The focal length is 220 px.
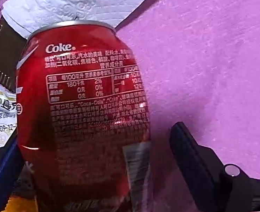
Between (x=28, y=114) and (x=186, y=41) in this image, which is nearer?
(x=28, y=114)

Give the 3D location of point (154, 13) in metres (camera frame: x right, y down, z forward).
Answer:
(0.017, -0.060, 0.133)

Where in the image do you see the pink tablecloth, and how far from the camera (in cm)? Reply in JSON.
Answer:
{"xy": [256, 16], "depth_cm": 11.6}

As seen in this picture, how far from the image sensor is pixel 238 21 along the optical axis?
12.0cm

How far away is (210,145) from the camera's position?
0.411 ft

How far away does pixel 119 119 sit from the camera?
9.3cm

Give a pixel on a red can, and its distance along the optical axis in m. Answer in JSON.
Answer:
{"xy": [88, 128], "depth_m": 0.088}

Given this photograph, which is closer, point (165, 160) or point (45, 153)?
point (45, 153)

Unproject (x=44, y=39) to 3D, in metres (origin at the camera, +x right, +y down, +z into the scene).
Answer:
(-0.038, -0.029, 0.088)

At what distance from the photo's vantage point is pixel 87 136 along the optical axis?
0.287 feet

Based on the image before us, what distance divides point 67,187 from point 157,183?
0.066 meters

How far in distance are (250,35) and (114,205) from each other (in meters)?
0.123

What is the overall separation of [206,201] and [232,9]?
4.48 inches

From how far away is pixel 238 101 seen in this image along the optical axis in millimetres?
121

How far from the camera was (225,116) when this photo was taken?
0.123 meters

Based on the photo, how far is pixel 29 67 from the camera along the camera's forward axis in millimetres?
87

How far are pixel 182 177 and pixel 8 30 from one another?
150 mm

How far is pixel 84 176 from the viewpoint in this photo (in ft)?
0.283
